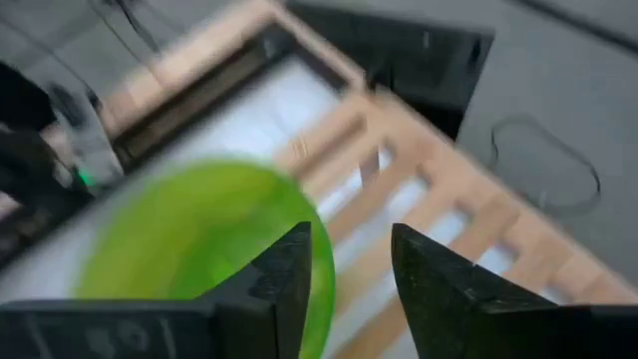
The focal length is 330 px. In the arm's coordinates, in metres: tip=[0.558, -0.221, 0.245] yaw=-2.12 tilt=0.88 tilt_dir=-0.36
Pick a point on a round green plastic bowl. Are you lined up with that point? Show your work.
Round green plastic bowl: at (199, 239)
Where the gripper would land if lowered straight down: (374, 282)
Offset right in the picture ≈ -0.074 m
Offset up in the picture ≈ 0.011 m
Picture right, in the arm's axes = (cos(yaw), sin(yaw)) = (cos(-2.12), sin(-2.12)) = (-0.522, -0.853)
Picture up, in the arm's axes = (-sin(yaw), cos(yaw)) = (0.853, -0.522)
Move = offset right × picture right + offset up × picture up = -0.074 × (-0.522, -0.853) + 0.011 × (0.853, -0.522) = (0.048, 0.057) m
Target = tip + move = (0.558, -0.221) + (0.048, 0.057) = (0.606, -0.164) m
Distance to move = √(0.048² + 0.057²) = 0.075 m
Lined up (within 0.02 m)? 0.075 ≥ 0.02, so no
